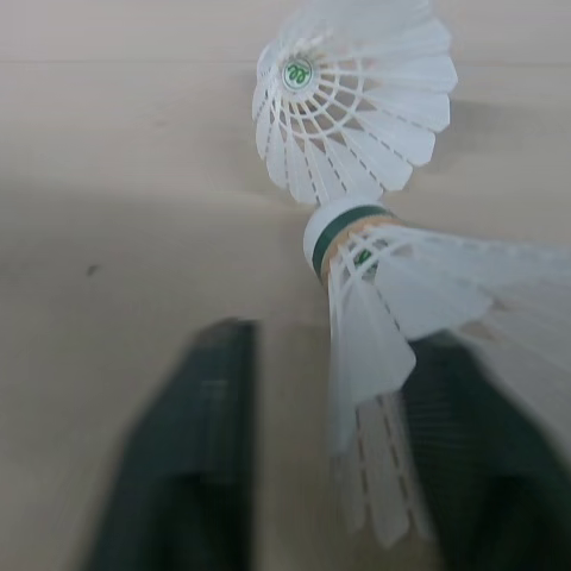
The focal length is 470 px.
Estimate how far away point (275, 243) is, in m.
0.137
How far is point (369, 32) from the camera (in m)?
0.144
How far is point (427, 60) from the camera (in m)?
0.141
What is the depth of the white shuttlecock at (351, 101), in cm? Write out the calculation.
Physical size ≈ 6.1 cm
Edge pixels: (253, 101), (449, 101)
Size in pixels = 449 − 253 = 196 px
Depth = focal length × physical size / size in pixels = 470 × 6.1 / 196 = 14.6 cm
